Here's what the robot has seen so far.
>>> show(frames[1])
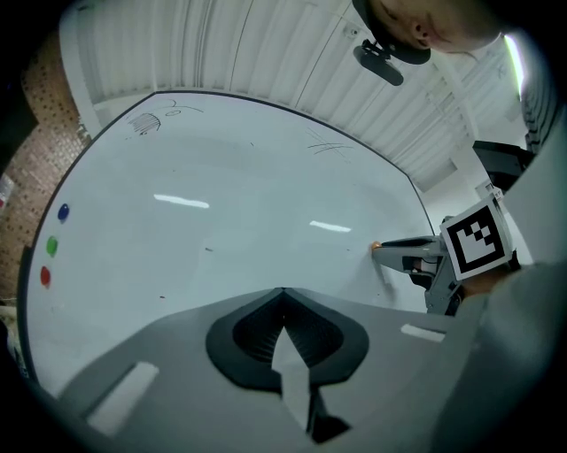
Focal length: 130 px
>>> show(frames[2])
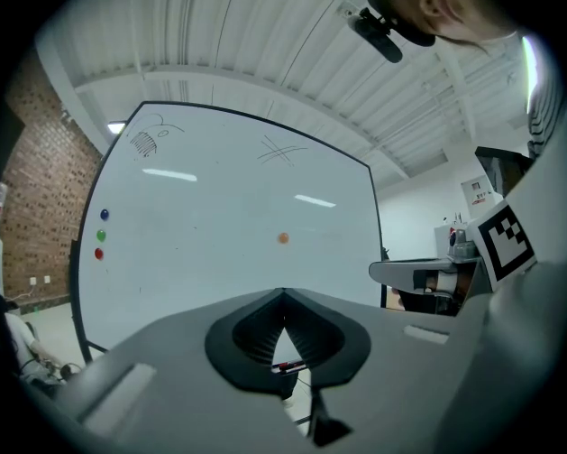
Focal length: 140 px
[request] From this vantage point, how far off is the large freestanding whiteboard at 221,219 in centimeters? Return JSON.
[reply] {"result_cm": 34.7}
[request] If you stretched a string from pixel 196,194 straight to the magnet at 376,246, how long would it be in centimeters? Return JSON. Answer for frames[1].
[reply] {"result_cm": 30.0}
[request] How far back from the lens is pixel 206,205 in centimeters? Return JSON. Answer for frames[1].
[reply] {"result_cm": 15.4}
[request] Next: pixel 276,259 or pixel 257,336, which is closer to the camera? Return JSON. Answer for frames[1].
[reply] {"result": "pixel 257,336"}
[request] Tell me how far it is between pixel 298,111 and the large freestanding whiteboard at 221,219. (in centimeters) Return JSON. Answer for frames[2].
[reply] {"result_cm": 198.2}
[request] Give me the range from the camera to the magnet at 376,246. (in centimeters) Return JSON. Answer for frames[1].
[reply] {"result_cm": 21.4}
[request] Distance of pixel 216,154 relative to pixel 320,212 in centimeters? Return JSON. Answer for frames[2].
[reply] {"result_cm": 40.6}
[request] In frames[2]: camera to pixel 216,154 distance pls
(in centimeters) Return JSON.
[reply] {"result_cm": 37.3}
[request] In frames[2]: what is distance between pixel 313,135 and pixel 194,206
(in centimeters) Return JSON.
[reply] {"result_cm": 227.7}
